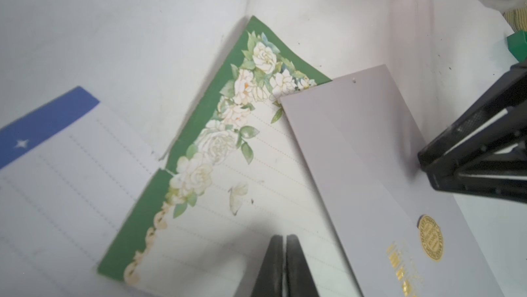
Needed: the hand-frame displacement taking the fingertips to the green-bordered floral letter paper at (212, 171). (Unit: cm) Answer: 3.2 left, 2.8 up, 1.5 forward
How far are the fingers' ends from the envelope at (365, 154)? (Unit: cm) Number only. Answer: 7.4
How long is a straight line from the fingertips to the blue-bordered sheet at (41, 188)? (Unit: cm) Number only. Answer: 8.8
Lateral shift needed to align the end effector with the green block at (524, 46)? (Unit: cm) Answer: 35.1 right
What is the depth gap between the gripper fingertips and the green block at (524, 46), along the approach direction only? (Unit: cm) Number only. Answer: 27.4
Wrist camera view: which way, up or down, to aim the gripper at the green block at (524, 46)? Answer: up
